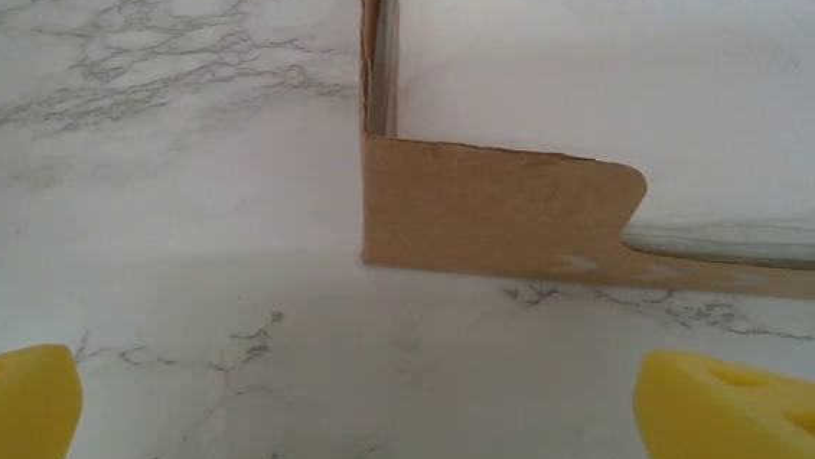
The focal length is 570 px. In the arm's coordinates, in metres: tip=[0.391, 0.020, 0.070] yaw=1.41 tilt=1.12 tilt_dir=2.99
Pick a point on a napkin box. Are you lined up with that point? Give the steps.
Napkin box: pixel (496, 204)
Where the gripper would land if lowered straight down: (365, 455)
Offset right in the image ≈ 0.032 m
Offset up in the image ≈ 0.045 m
Image right, in the arm's axes = (cos(yaw), sin(yaw)) = (cos(1.41), sin(1.41)) = (0.160, 0.987)
Image up, in the arm's axes = (-sin(yaw), cos(yaw)) = (-0.987, 0.160)
Move = offset right * image right + offset up * image up = 0.032 * (0.160, 0.987) + 0.045 * (-0.987, 0.160) = (-0.039, 0.039) m
Target = tip + move = (0.391, 0.020) + (-0.039, 0.039) = (0.352, 0.059) m
Length of the move = sqrt((-0.039)^2 + 0.039^2) = 0.055 m
Lined up (within 0.02 m)? 0.055 >= 0.02, so no
